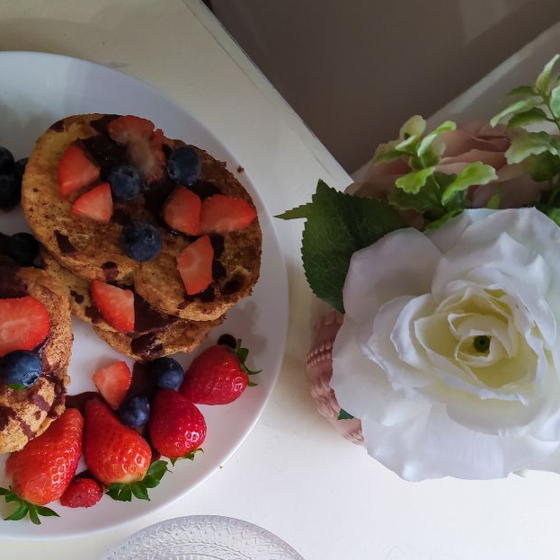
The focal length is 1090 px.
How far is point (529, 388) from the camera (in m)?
0.360
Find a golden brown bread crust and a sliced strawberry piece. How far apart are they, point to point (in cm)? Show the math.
Golden brown bread crust: at (104, 242), depth ≈ 54.3 cm
Sliced strawberry piece: at (14, 325), depth ≈ 51.2 cm
Difference in the image plane ≈ 5.8 cm
Depth difference = 54.3 − 51.2 = 3.1 cm
Distance = √(difference in the image plane² + depth difference²) = √(5.8² + 3.1²) = 6.6 cm
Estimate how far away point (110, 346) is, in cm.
55.9
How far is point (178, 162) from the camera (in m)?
0.526
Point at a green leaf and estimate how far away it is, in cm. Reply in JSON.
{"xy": [340, 237], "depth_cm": 41.5}
